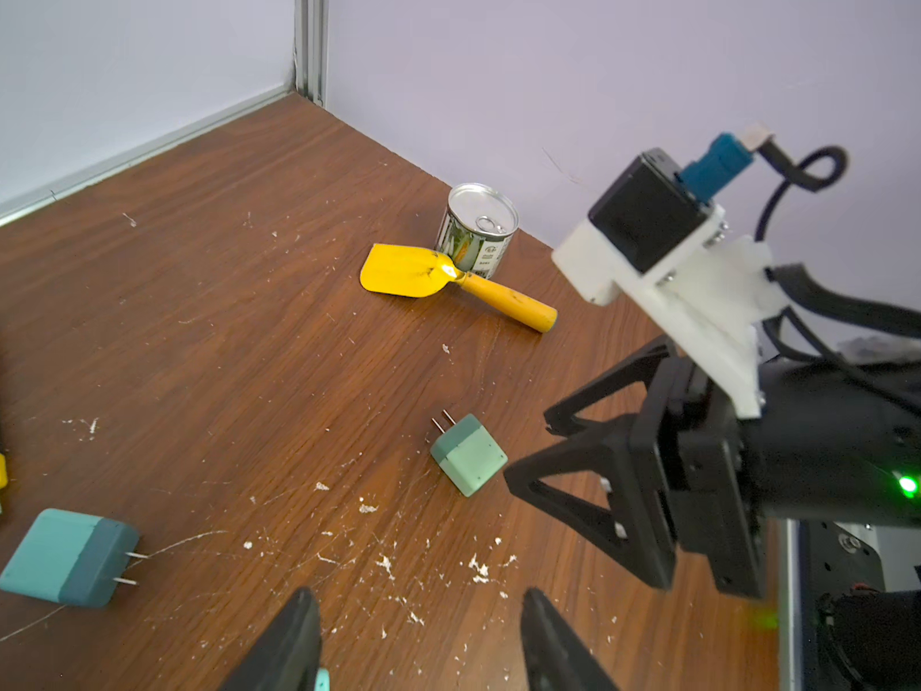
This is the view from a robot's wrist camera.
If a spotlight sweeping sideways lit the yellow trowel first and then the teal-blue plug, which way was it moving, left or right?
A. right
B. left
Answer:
B.
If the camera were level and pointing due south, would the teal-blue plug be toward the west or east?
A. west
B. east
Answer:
B.
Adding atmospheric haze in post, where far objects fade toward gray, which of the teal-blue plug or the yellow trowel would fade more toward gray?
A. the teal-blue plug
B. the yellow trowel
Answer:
B.
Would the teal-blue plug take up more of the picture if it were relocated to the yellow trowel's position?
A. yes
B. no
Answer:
B.
